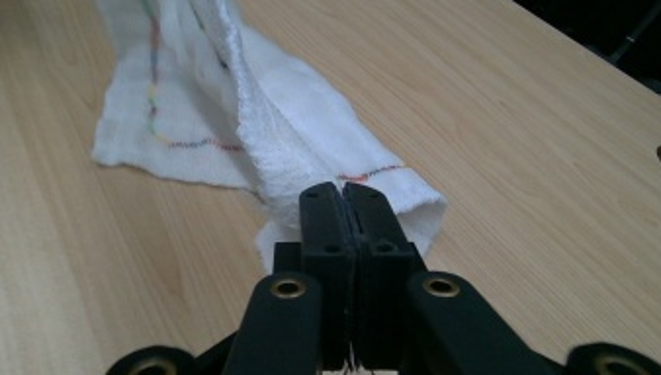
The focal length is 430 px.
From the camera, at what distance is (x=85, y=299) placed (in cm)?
18.5

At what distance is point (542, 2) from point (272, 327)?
2.36 m

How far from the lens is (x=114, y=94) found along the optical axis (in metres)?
0.27

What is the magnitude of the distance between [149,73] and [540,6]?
2199 millimetres

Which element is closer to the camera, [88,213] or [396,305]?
[396,305]

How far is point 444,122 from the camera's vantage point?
0.33m

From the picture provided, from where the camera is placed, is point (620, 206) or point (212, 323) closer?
point (212, 323)

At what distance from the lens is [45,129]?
240mm

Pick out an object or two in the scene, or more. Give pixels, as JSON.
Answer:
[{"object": "towel", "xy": [184, 71]}]

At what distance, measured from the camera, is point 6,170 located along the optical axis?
217 mm

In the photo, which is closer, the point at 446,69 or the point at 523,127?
the point at 523,127

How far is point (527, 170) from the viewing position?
0.31 meters

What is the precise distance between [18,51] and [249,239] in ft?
0.71

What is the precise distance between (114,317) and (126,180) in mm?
80

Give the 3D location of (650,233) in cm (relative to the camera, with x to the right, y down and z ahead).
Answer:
(21.6, 3.1, 30.0)

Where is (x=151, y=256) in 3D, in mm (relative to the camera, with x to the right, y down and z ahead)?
(-89, 34, 206)

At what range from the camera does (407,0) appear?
0.45 m

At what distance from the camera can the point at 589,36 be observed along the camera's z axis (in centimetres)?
201.5
